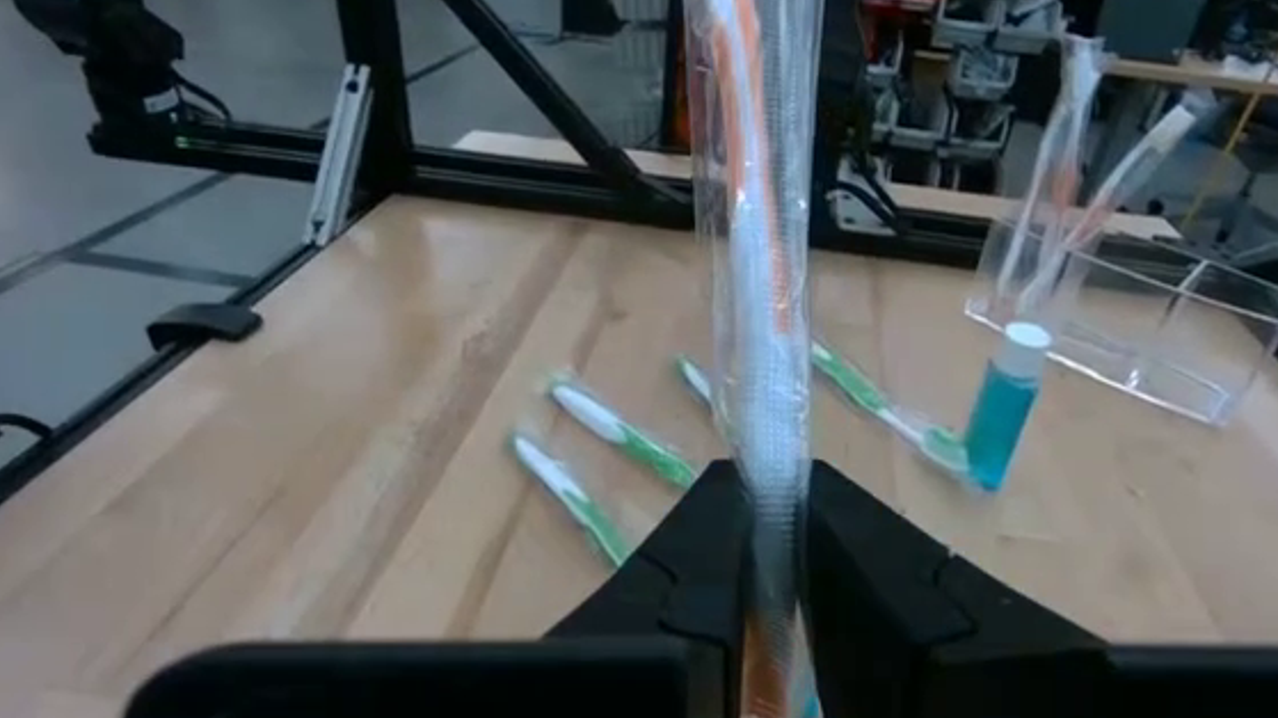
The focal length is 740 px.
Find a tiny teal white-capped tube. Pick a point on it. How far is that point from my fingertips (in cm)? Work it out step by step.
Where the fingertips would meet: at (766, 487), depth ≈ 10.9 cm
Tiny teal white-capped tube: at (1013, 371), depth ≈ 36.2 cm
Ahead = object depth - fingertip depth = 36.2 - 10.9 = 25.3 cm
Right of the fingertips ≈ 14.6 cm
Down from the fingertips ≈ -1.4 cm
Straight-line distance = √(ahead² + right² + down²) = √(25.3² + 14.6² + (-1.4)²) = 29.2 cm
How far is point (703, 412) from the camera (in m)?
0.430
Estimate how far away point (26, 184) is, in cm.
236.4
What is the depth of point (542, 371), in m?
0.451
